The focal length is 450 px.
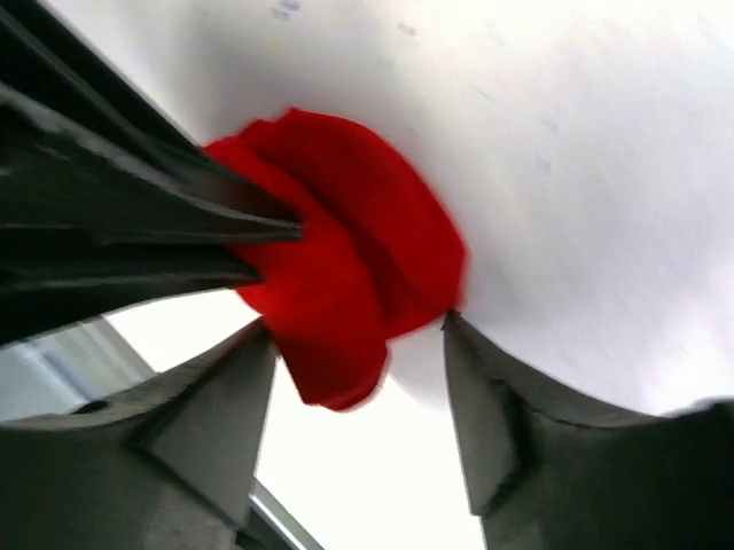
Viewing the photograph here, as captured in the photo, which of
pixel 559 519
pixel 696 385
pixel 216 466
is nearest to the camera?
pixel 559 519

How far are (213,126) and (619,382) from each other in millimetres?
151

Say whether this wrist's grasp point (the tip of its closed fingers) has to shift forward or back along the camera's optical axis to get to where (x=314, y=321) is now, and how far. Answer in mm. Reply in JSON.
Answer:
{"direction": "back", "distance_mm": 27}

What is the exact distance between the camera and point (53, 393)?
292 millimetres

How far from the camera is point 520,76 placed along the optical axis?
10.5cm

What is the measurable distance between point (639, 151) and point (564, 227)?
0.082ft

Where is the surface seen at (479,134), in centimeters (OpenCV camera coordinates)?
(2.7, -3.5, 11.6)

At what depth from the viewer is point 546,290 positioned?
131 mm

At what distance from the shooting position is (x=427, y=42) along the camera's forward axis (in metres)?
0.109

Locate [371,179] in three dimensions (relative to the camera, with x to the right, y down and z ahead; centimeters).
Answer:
(-0.1, -2.5, 12.2)

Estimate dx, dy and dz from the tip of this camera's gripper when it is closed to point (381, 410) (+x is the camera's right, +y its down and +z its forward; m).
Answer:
(0.007, 0.039, 0.037)

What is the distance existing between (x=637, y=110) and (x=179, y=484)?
0.397 feet

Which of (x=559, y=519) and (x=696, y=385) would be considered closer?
(x=559, y=519)

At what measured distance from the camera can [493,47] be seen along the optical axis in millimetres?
104

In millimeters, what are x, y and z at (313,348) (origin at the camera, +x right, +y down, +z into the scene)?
(-17, 21, 126)

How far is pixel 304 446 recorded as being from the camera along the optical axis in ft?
0.728

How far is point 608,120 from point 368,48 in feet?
0.200

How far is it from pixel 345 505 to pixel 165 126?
8.26 inches

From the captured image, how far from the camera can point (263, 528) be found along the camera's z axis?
283 millimetres

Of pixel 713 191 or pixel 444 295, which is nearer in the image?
pixel 713 191

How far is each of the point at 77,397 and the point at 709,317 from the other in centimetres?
32.6

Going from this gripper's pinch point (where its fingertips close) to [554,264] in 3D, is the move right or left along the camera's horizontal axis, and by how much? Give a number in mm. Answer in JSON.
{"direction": "right", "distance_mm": 55}

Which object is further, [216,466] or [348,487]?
[348,487]

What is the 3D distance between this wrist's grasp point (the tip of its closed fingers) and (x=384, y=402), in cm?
4.9

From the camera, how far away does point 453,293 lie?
0.134m

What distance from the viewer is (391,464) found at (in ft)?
0.667

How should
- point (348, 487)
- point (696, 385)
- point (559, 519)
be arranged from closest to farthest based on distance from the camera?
1. point (559, 519)
2. point (696, 385)
3. point (348, 487)
